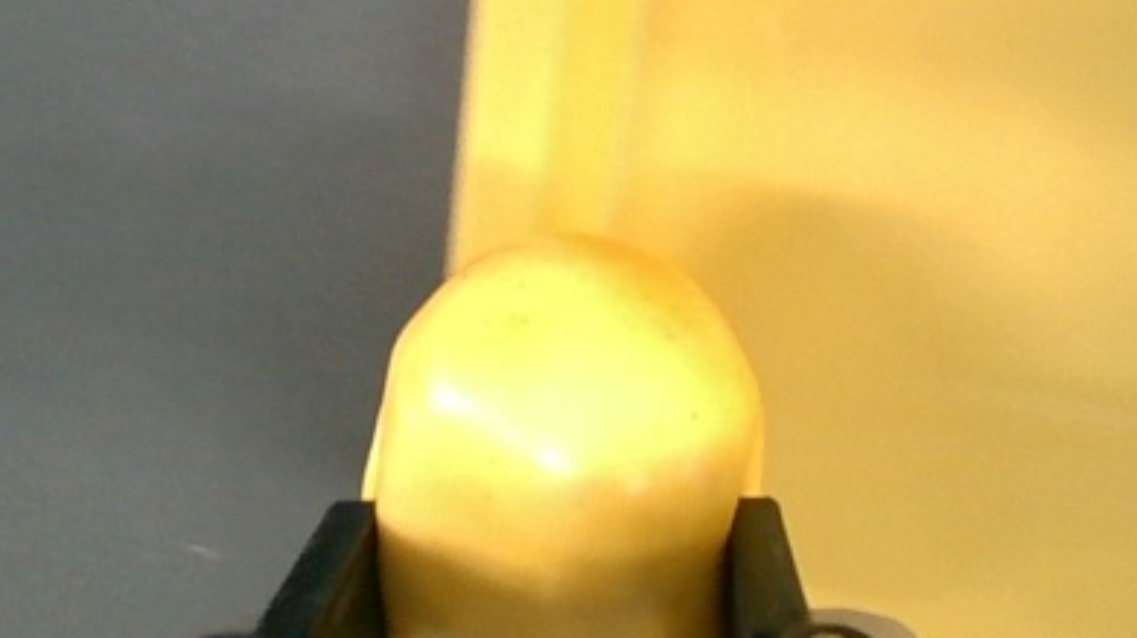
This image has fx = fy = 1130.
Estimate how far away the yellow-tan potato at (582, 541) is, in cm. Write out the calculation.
Actual size ≈ 4.6 cm
Endpoints: (376, 527), (725, 551)
Apparent size = √((725 - 376)² + (551 - 527)²) = 350 px
Depth = focal length × actual size / apparent size = 1130 × 4.6 / 350 = 14.9 cm
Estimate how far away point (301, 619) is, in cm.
12.7
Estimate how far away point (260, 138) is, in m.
0.231
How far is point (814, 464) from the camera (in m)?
0.239
